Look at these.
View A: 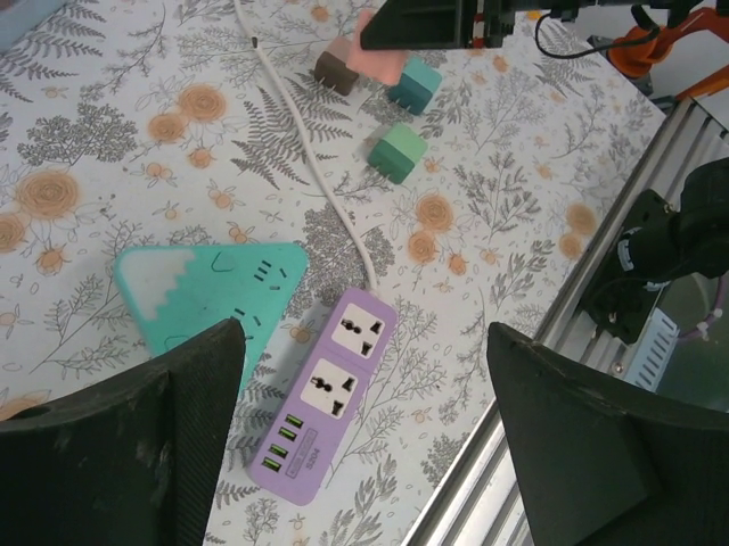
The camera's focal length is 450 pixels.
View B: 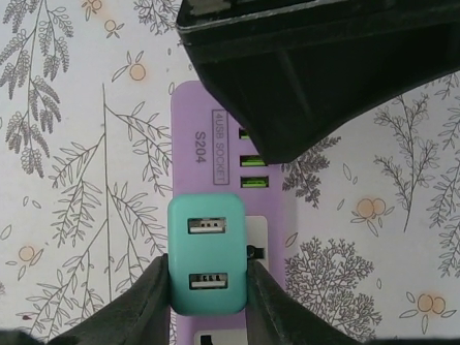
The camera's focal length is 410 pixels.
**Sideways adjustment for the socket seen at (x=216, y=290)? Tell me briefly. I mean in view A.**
Measured left/right from the fingertips, the socket seen at (x=216, y=290) sits 10.5 centimetres to the left.

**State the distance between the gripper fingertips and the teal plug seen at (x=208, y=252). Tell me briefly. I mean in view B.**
Measured from the fingertips, the teal plug seen at (x=208, y=252) is 1.9 centimetres away.

